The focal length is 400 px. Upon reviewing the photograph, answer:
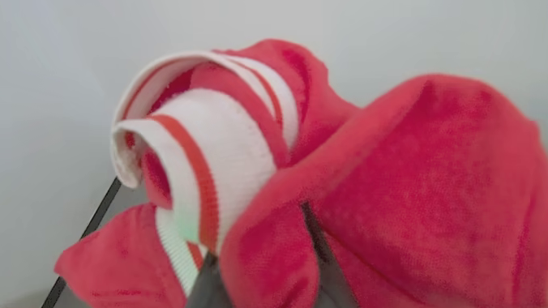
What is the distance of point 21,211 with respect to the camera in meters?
0.56

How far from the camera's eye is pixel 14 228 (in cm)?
55.9

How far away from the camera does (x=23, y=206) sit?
56.3 cm

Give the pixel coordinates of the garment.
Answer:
(433, 186)

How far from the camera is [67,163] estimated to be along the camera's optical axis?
0.62m

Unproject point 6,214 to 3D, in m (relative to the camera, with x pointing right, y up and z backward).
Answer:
(-0.370, -0.084, -0.538)

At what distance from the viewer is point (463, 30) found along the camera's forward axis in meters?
0.40

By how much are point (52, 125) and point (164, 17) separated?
0.23 metres

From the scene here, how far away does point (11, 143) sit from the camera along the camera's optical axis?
20.42 inches

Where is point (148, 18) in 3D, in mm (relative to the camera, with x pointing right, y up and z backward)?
(-173, 188, -539)

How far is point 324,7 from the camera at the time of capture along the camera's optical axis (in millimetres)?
433

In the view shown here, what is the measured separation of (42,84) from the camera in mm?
539
